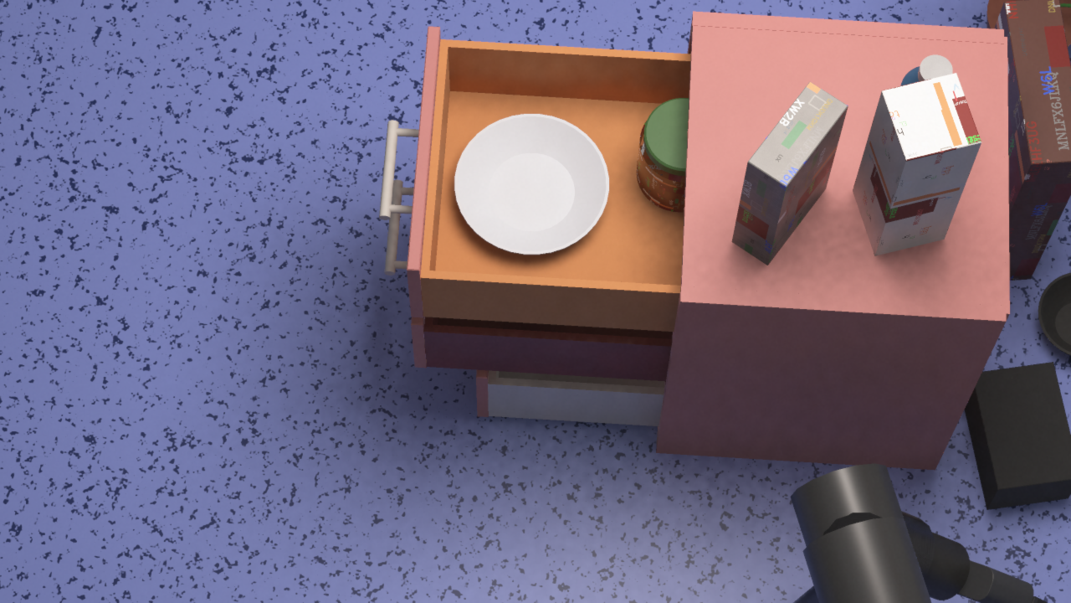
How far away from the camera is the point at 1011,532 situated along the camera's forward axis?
279.1cm

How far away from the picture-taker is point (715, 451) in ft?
9.203

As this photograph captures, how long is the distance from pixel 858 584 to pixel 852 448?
0.453 meters

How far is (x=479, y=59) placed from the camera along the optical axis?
2.585 m

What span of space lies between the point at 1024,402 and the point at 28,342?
108.4 centimetres

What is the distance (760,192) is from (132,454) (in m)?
0.850

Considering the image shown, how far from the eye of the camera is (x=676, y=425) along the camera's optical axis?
2.734m

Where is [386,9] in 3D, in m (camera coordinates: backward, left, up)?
(-3.023, 0.174, 0.339)

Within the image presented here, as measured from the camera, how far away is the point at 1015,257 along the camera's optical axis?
2839mm

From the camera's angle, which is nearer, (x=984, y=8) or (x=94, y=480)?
(x=94, y=480)

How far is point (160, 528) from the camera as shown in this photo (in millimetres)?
2783

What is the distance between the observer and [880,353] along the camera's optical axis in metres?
2.509

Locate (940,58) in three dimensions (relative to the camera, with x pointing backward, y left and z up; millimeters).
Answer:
(-2362, -368, 221)

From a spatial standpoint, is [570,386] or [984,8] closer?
[570,386]

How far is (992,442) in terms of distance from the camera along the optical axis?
2.754 metres

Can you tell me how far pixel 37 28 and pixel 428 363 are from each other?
684 mm

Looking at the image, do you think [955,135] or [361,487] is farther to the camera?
[361,487]
